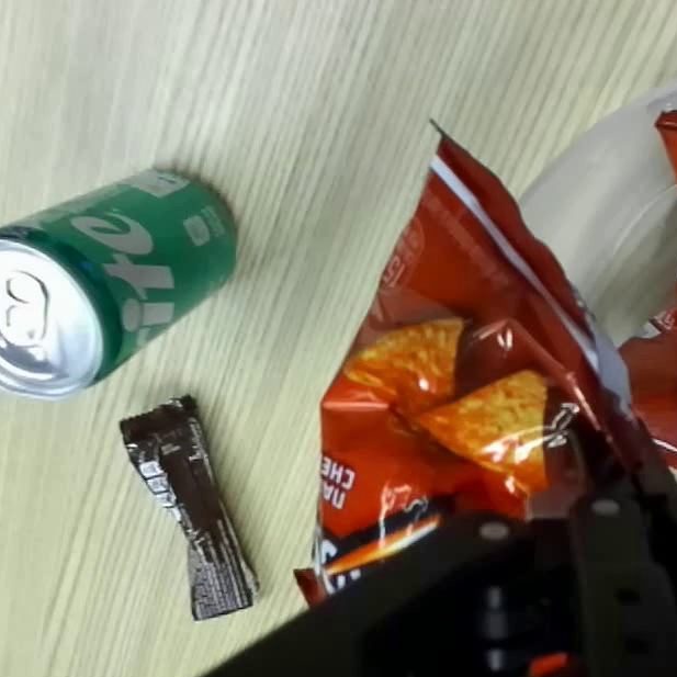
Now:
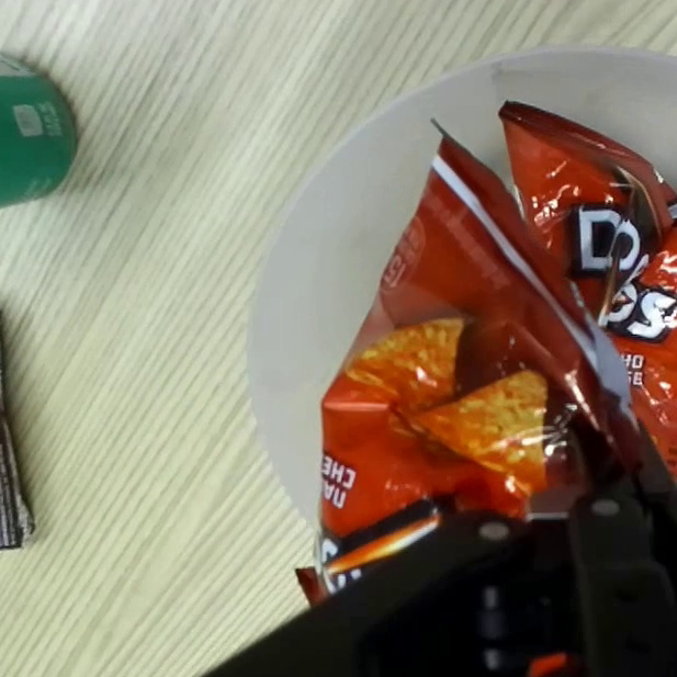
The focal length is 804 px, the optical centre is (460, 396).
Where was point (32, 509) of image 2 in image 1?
[255, 570]
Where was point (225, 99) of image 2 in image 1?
[366, 162]
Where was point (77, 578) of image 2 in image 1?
hidden
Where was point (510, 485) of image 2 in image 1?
moved
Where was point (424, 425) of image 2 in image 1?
moved
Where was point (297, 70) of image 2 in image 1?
[431, 119]
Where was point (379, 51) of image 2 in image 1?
[509, 81]
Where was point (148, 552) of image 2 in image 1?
hidden
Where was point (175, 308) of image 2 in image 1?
hidden
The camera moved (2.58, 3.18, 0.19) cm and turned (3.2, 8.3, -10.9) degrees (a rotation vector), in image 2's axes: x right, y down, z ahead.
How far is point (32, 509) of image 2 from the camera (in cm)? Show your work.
Match in image 1: (255, 570)
Lens distortion: small
Without the rotation = (255, 570) rotated by (-3.2, -8.3, 10.9) degrees = (86, 572)
Parallax in y = 572 − 509 = 63 px
Pixels from centre = 572 − 396 = 176 px
Depth = (focal length × move down − pixels from centre × move ahead) / parallax = (804 × 3.18 − 176 × 0.19) / 63 = (2556.72 − 33.44) / 63 = 2523.28 / 63 = 40.1 cm
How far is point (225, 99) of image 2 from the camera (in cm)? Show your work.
Match in image 1: (366, 162)
Lens distortion: small
Without the rotation = (366, 162) rotated by (-3.2, -8.3, 10.9) degrees = (291, 180)
Parallax in y = 180 − 99 = 81 px
Pixels from centre = 180 − 396 = -216 px
Depth = (focal length × move down − pixels from centre × move ahead) / parallax = (804 × 3.18 − (-216) × 0.19) / 81 = (2556.72 − (-41.04)) / 81 = 2597.76 / 81 = 32.1 cm
